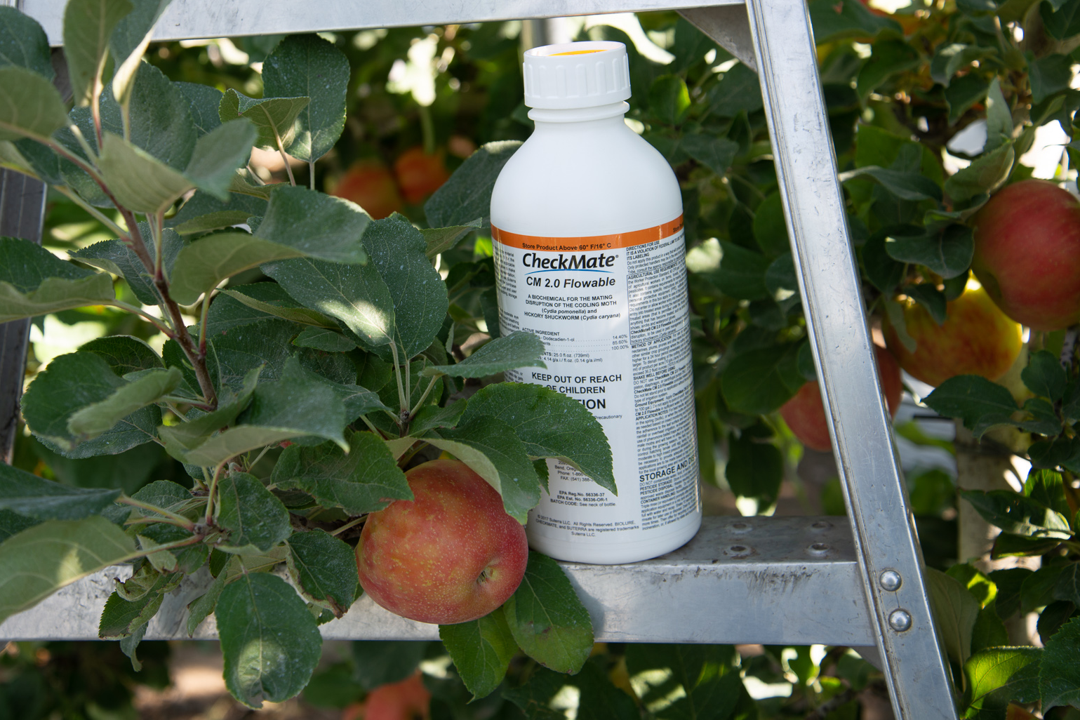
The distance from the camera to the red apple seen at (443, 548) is 532 millimeters.
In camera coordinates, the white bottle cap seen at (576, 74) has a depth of 553 millimeters.
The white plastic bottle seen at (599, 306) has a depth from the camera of 551 millimeters.
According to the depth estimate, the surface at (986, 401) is 672 millimeters from the camera.
